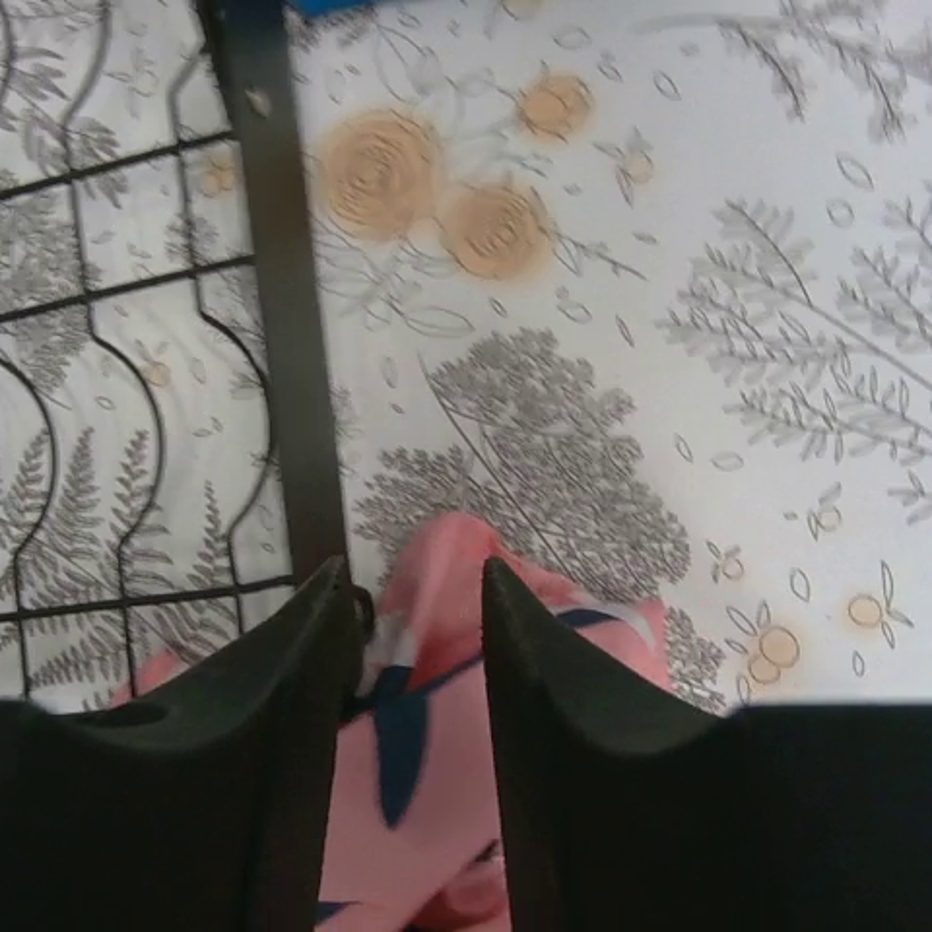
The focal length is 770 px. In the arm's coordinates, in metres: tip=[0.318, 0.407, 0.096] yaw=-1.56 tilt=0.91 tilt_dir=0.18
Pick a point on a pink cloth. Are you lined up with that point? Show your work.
Pink cloth: at (414, 863)
Going straight down, the gripper lands at: (459, 552)
Gap right in the picture ≈ -0.002 m
Gap up in the picture ≈ -0.061 m
Picture right, in the arm's axes = (cos(yaw), sin(yaw)) = (cos(-1.56), sin(-1.56)) = (0.011, -1.000)
Picture up, in the arm's axes = (-sin(yaw), cos(yaw)) = (1.000, 0.011)
Move = gap right × picture right + gap up × picture up = -0.002 × (0.011, -1.000) + (-0.061) × (1.000, 0.011) = (-0.061, 0.001) m
Target = tip + move = (0.318, 0.407) + (-0.061, 0.001) = (0.257, 0.408) m
Length of the move = √((-0.061)² + 0.001²) = 0.061 m
Lined up (within 0.02 m)? 0.061 ≥ 0.02, so no
